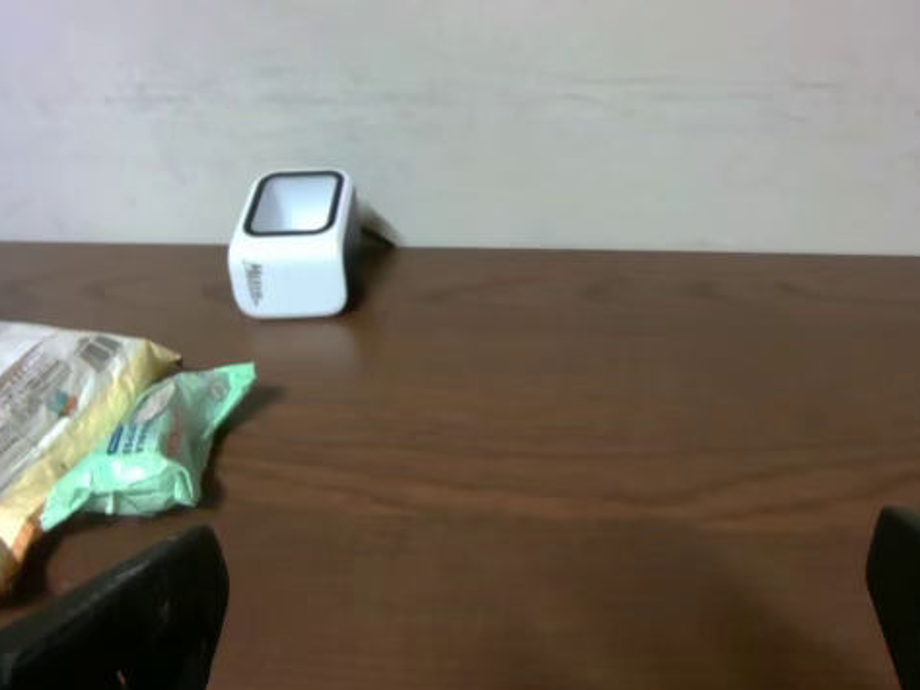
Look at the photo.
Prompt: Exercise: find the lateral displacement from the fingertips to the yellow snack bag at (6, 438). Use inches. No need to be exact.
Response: left 10

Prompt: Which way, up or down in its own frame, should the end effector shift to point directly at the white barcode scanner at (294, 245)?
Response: down

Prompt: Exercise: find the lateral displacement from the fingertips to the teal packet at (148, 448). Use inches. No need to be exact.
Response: left 8

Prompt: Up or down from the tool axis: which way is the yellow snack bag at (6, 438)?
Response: down

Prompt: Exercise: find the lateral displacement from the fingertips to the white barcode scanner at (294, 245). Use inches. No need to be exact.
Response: left 7

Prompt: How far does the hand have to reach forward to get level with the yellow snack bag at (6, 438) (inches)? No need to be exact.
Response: 8

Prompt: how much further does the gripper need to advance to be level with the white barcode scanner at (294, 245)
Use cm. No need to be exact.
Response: 39

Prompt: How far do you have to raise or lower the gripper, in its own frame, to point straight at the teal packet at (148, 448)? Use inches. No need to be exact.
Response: down 4

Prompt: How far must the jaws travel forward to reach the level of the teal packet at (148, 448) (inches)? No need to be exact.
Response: 7

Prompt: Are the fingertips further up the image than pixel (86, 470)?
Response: no

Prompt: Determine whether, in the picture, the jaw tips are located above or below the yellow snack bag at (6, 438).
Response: below

